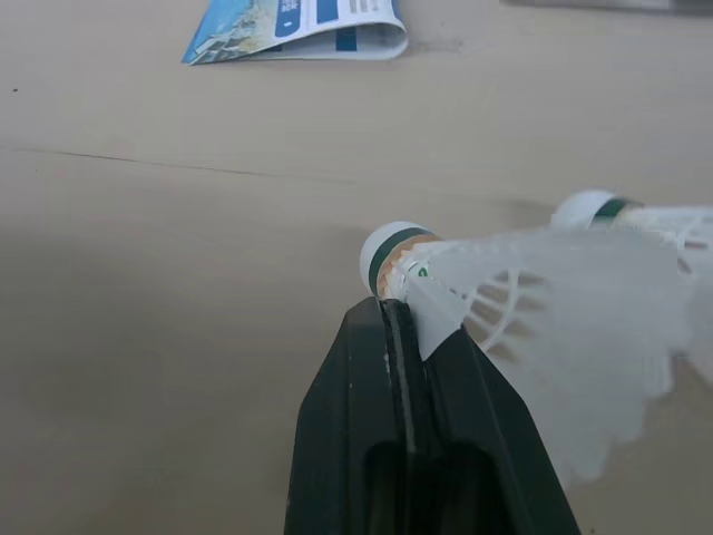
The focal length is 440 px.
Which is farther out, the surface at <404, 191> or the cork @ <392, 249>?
surface at <404, 191>
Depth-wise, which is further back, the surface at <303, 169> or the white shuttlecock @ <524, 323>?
surface at <303, 169>
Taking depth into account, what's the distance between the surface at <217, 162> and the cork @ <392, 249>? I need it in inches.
4.4
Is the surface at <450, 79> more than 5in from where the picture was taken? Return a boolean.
True
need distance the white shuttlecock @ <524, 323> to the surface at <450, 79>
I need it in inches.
6.4
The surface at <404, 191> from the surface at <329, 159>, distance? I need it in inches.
1.5
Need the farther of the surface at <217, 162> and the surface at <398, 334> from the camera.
surface at <217, 162>
